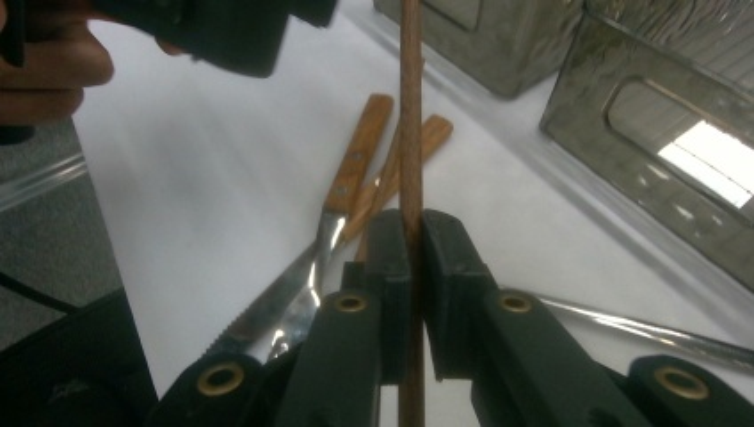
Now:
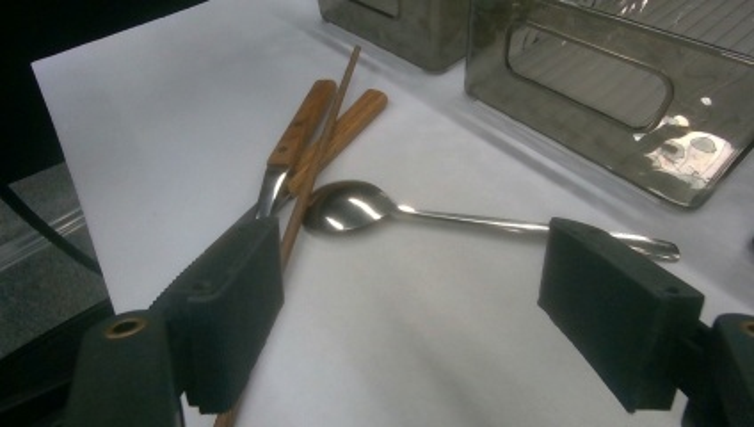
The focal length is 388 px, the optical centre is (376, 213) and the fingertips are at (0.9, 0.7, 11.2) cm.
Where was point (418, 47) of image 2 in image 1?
[491, 65]
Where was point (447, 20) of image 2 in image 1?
[531, 40]
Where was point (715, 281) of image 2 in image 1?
out of view
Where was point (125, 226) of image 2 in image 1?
[157, 256]
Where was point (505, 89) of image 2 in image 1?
[594, 140]
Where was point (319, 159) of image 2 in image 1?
[380, 200]
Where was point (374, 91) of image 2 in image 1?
[439, 118]
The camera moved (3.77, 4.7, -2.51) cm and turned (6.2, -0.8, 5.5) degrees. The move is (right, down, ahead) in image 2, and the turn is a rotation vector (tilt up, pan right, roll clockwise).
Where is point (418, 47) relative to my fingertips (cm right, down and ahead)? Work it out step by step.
In image 1: (491, 65)
Lens distortion: small
With the camera's turn undone = (491, 65) rotated by (-6.2, 0.8, -5.5) degrees = (480, 101)
Parallax in x = 480 - 418 = 62 px
Pixels from centre = 480 - 376 = 104 px
Depth = (focal length · move right - pixels from centre · move ahead) / parallax = (388 · 3.77 - 104 · (-2.51)) / 62 = (1462.76 - (-261.04)) / 62 = 1723.8 / 62 = 27.8 cm
Right of the camera = (x - centre x) · depth / focal length = (418 - 376) · 27.8 / 388 = 3.0 cm
Down from the camera = (y - centre y) · depth / focal length = (47 - 213) · 27.8 / 388 = -11.9 cm
From the fingertips = (right, down, depth) - fingertips = (3.0, -11.9, 27.8) - (0.9, 0.7, 11.2) = (2.1, -12.6, 16.6) cm
Between the fingers? no
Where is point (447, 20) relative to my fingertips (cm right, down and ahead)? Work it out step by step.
In image 1: (531, 40)
Lens distortion: small
With the camera's turn undone = (531, 40) rotated by (-6.2, 0.8, -5.5) degrees = (516, 74)
Parallax in x = 516 - 447 = 69 px
Pixels from centre = 516 - 376 = 140 px
Depth = (focal length · move right - pixels from centre · move ahead) / parallax = (388 · 3.77 - 140 · (-2.51)) / 69 = (1462.76 - (-351.4)) / 69 = 1814.16 / 69 = 26.3 cm
Right of the camera = (x - centre x) · depth / focal length = (447 - 376) · 26.3 / 388 = 4.8 cm
Down from the camera = (y - centre y) · depth / focal length = (20 - 213) · 26.3 / 388 = -13.1 cm
From the fingertips = (right, down, depth) - fingertips = (4.8, -13.1, 26.3) - (0.9, 0.7, 11.2) = (3.9, -13.8, 15.1) cm
Between the fingers? no
